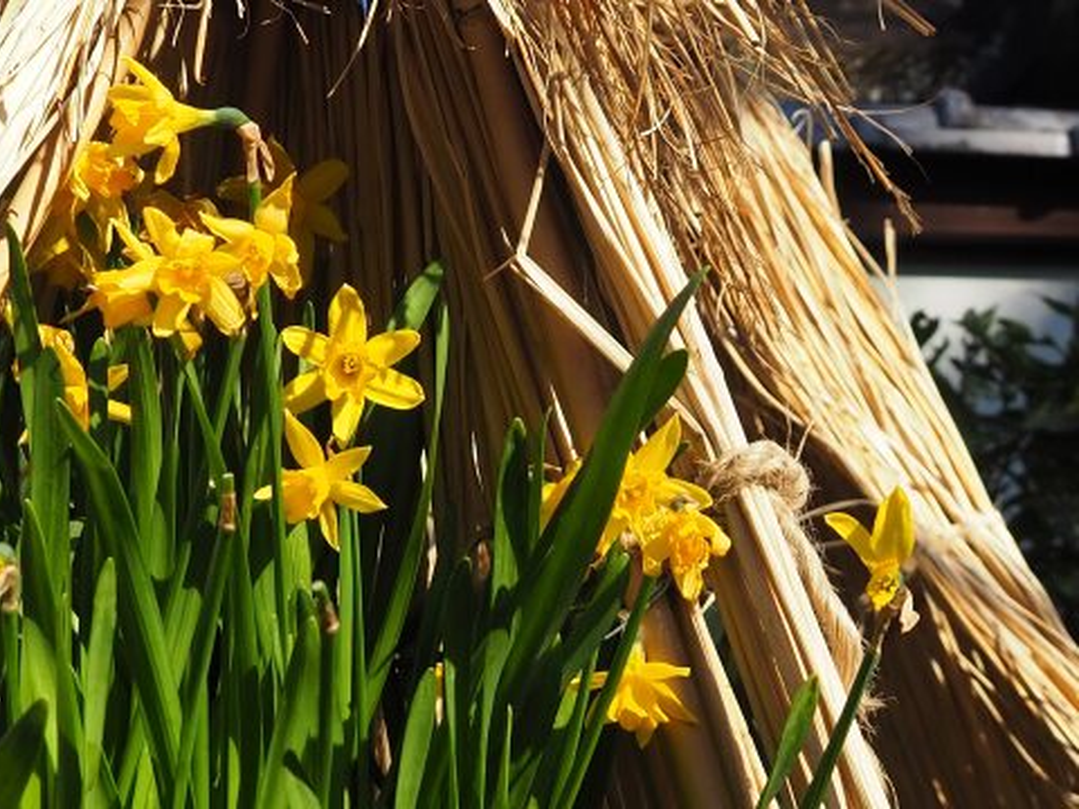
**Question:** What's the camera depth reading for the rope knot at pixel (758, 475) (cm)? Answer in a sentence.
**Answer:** From where the picture was taken, the rope knot at pixel (758, 475) is about 96.2 centimeters away.

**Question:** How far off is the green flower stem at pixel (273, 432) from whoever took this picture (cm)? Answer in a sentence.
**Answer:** In camera coordinates, the green flower stem at pixel (273, 432) has a depth of 91.9 centimeters.

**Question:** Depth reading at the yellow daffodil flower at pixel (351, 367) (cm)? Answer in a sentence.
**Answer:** In camera coordinates, the yellow daffodil flower at pixel (351, 367) has a depth of 96.6 centimeters.

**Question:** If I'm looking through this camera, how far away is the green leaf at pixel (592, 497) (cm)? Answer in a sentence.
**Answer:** The camera sees the green leaf at pixel (592, 497) at a depth of 89.8 centimeters.

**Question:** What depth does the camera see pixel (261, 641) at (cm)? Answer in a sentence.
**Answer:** The z-distance from the camera to pixel (261, 641) is 92.2 centimeters.

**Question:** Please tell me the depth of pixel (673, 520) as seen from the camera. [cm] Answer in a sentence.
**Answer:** The depth of pixel (673, 520) is 94.7 centimeters.

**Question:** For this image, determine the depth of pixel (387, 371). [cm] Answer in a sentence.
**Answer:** In this image, the depth of pixel (387, 371) is roughly 96.9 centimeters.

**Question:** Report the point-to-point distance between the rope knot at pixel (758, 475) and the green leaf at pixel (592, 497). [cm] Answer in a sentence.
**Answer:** As the crow flies, the rope knot at pixel (758, 475) to the green leaf at pixel (592, 497) is 9.5 centimeters.

